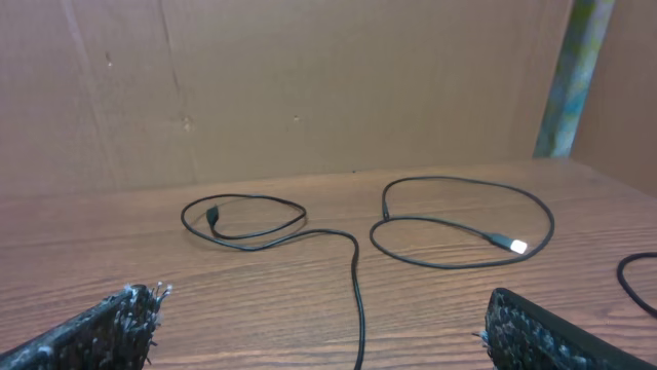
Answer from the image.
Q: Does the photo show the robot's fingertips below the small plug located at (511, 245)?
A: Yes.
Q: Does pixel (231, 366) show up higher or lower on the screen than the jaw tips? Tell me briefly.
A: In the shot, pixel (231, 366) appears lower than the jaw tips.
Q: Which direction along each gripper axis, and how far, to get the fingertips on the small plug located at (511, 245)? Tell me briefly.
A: Go 9.0 in right, 6.6 in down and 10.6 in forward.
